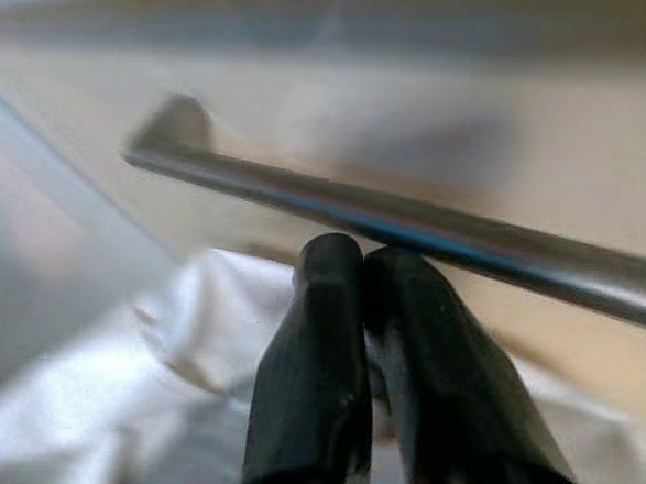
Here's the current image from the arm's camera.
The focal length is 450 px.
The cabinet handle at pixel x=439, y=237 is how far from pixel x=263, y=405 (mm)? Roughly is fine. 50 mm.
Taking depth into account, what's the distance between pixel x=575, y=276 and pixel x=445, y=307 (mm)? Roughly is fine. 27 mm.
What's the camera depth reading for the cabinet handle at pixel x=439, y=237 (mm)? Roughly is fine. 92 mm.
